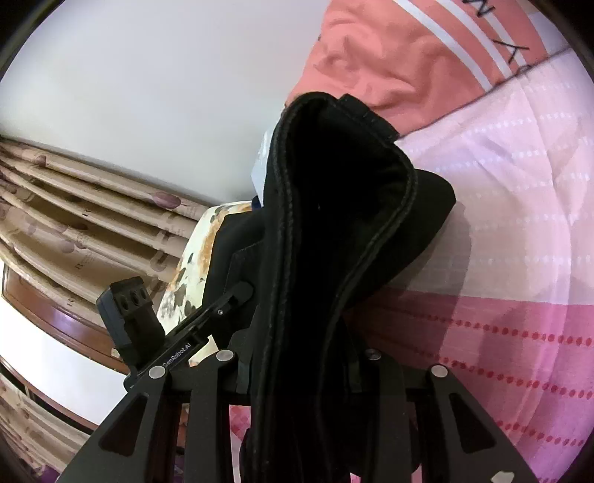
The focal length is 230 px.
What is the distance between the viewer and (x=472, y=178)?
91mm

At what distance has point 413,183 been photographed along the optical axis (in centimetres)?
6.4

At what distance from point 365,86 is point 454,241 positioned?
143mm

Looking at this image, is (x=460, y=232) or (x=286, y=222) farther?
(x=460, y=232)

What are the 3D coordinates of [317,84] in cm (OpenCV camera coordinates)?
(2.0, -16.0, 17.4)

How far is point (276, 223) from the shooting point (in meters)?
0.06

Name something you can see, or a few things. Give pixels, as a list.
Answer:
- pants (334, 207)

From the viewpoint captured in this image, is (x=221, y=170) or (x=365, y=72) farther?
(x=221, y=170)

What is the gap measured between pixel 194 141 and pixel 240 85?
0.923 ft

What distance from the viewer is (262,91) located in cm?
34.3

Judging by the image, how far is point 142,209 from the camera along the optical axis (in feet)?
2.72

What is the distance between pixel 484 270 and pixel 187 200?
3.437 ft

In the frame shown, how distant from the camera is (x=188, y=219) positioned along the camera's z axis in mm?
931

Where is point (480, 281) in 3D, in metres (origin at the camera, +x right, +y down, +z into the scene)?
(0.083, 0.013, 0.078)

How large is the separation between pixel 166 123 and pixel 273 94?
337mm

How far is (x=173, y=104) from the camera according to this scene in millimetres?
395

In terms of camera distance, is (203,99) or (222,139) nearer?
(203,99)

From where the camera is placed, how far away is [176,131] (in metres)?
0.51
